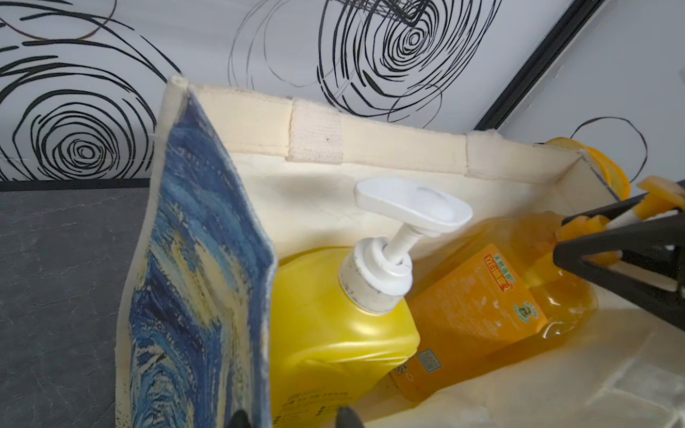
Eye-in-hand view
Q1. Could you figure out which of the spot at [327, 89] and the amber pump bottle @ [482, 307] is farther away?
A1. the spot at [327, 89]

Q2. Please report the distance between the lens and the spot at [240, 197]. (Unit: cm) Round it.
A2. 10 cm

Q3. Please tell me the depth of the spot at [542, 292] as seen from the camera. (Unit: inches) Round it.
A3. 11 in

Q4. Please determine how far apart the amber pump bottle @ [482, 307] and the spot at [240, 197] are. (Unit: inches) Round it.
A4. 10 in

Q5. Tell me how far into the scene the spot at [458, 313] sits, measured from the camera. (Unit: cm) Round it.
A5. 30 cm

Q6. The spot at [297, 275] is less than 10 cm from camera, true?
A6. no

